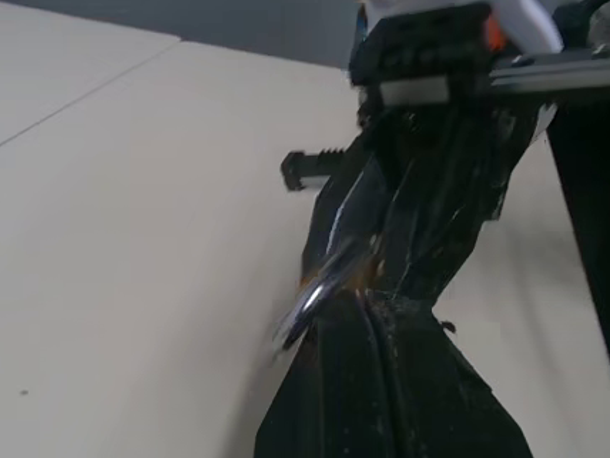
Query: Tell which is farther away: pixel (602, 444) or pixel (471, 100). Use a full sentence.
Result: Of pixel (602, 444) and pixel (471, 100), the one with the larger depth is pixel (602, 444).
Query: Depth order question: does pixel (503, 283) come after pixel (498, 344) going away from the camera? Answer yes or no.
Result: Yes.
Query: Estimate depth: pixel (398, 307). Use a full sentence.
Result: In this image, the depth of pixel (398, 307) is roughly 8.3 cm.
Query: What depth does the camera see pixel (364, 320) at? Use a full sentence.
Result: The estimated depth of pixel (364, 320) from the camera is 8.0 cm.
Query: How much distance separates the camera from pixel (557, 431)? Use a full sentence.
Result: In camera coordinates, pixel (557, 431) has a depth of 21.3 cm.
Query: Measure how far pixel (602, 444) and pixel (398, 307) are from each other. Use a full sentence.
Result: The distance of pixel (602, 444) from pixel (398, 307) is about 17.8 cm.
